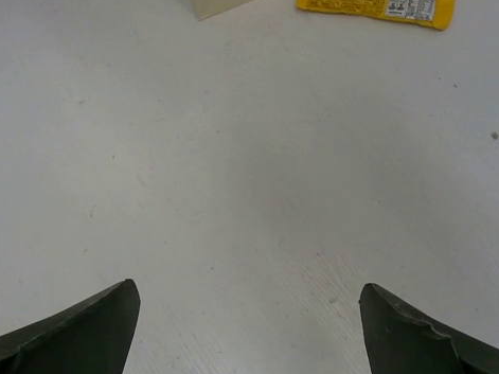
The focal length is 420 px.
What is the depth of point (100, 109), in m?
0.391
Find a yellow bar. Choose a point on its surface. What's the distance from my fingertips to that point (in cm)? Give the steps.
Where the fingertips would meet: pixel (248, 293), depth ≈ 14.9 cm
Yellow bar: pixel (377, 1), depth ≈ 36.9 cm
Forward = object depth - fingertip depth = 36.9 - 14.9 = 22.0 cm
Right of the fingertips ≈ 10.6 cm
Down from the fingertips ≈ -23.7 cm
Distance = √(forward² + right² + down²) = √(22.0² + 10.6² + (-23.7)²) = 34.0 cm
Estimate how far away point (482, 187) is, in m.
0.343
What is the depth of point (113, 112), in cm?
38.9
